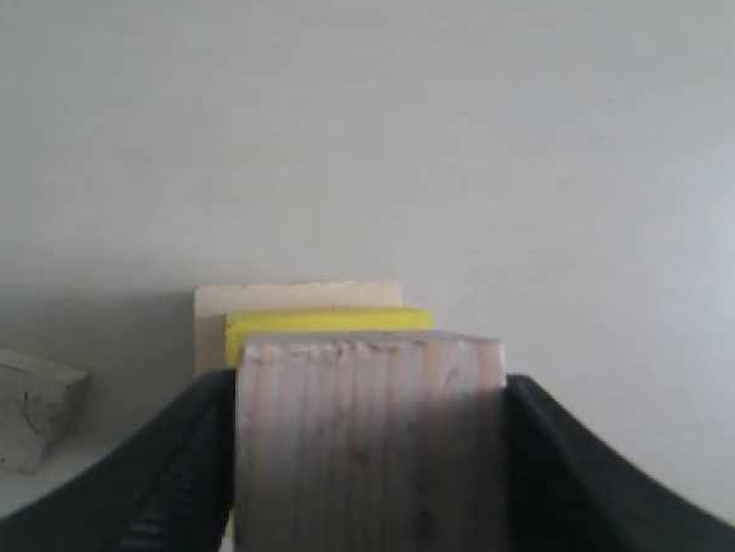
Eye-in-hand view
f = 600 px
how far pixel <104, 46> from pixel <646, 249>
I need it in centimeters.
31.4 cm
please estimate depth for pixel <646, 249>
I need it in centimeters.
35.5 cm
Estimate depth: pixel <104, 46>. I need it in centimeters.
29.9 cm
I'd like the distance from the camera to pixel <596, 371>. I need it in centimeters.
34.6 cm
